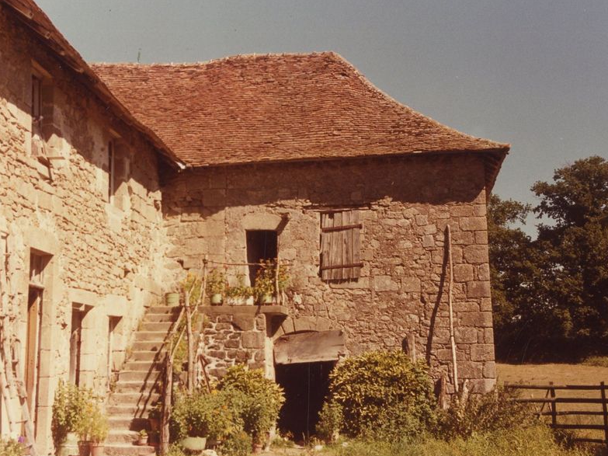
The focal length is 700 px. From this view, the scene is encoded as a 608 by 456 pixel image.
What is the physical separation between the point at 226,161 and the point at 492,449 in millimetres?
7160

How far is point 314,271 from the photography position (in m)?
13.9

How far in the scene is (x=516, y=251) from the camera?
115 ft

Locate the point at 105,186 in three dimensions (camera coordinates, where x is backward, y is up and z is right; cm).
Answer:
(-1166, 71, -333)

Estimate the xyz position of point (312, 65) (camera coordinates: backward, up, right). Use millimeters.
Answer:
(-16528, 3840, 201)

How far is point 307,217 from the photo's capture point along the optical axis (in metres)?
14.1

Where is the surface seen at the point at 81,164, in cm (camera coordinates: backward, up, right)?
(-1062, 98, -341)

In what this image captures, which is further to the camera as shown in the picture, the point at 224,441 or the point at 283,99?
the point at 283,99

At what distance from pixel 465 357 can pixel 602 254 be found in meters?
22.7

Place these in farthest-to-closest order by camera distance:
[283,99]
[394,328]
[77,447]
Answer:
[283,99]
[394,328]
[77,447]

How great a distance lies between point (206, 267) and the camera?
46.5ft

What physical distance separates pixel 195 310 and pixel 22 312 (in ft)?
14.7

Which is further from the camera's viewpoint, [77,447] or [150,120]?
[150,120]

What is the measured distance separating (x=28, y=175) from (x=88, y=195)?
1.93 m

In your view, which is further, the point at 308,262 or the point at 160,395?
the point at 308,262

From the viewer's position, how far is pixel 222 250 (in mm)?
14149

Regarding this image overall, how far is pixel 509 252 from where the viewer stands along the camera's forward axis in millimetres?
34956

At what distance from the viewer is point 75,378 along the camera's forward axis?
1068 centimetres

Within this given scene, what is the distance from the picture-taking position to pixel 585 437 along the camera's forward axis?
13.0 meters

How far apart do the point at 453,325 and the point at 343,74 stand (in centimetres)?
635

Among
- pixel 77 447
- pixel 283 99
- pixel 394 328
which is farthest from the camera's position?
pixel 283 99

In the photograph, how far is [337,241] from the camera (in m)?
13.8

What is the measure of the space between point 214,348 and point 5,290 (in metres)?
5.22
